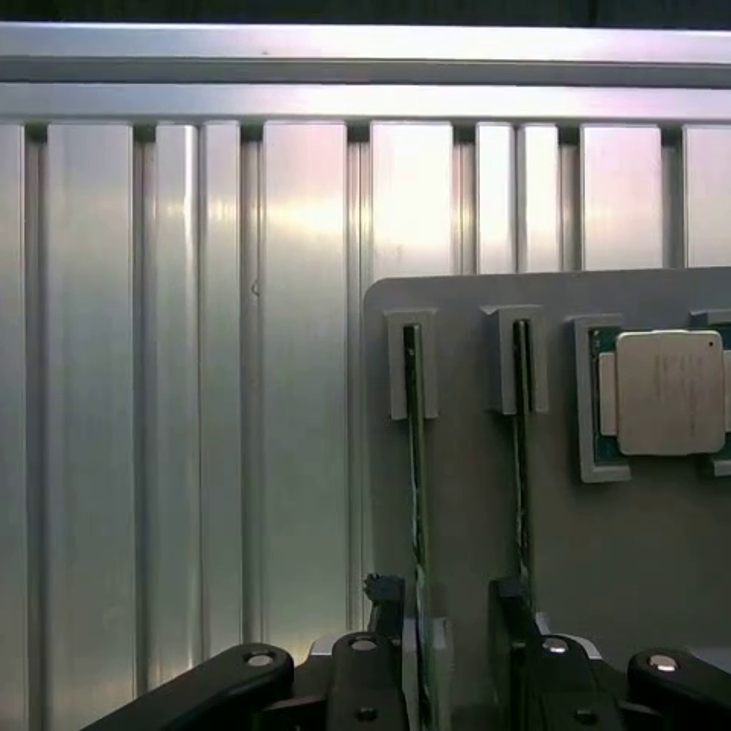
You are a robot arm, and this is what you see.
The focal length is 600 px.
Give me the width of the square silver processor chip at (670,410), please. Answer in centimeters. 3.8 cm
